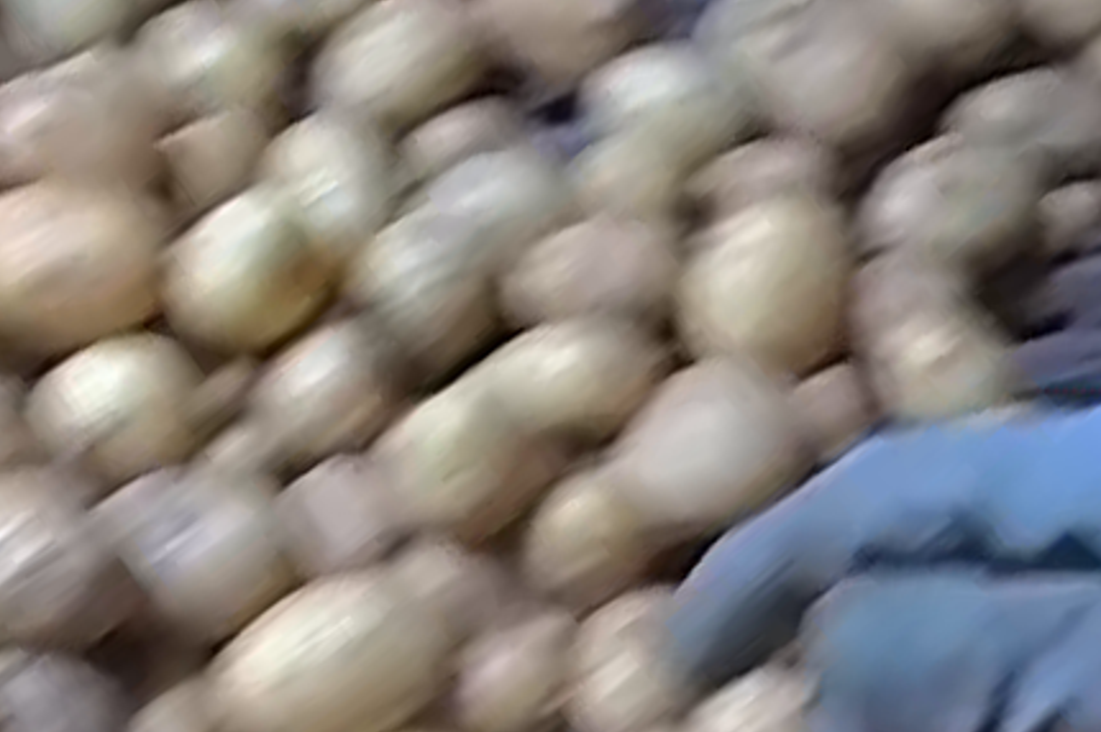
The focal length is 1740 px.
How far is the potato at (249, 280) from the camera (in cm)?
48.3
